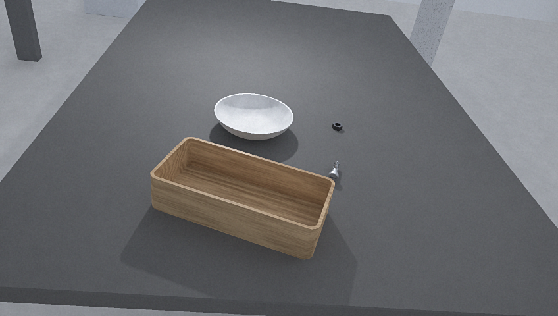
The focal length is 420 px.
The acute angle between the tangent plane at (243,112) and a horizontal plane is 31 degrees.
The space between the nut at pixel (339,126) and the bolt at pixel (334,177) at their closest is 5 inches.
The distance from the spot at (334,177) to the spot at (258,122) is 9 inches.
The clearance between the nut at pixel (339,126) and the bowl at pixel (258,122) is 4 inches.
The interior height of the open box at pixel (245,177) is 2 inches.
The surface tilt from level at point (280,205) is 0 degrees.
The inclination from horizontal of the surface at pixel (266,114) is 33 degrees.
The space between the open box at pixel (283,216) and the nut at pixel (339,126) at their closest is 10 inches.
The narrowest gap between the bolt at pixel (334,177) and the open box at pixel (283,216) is 3 inches.
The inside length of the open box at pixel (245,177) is 10 inches.
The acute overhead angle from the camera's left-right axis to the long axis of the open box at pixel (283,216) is 18 degrees.
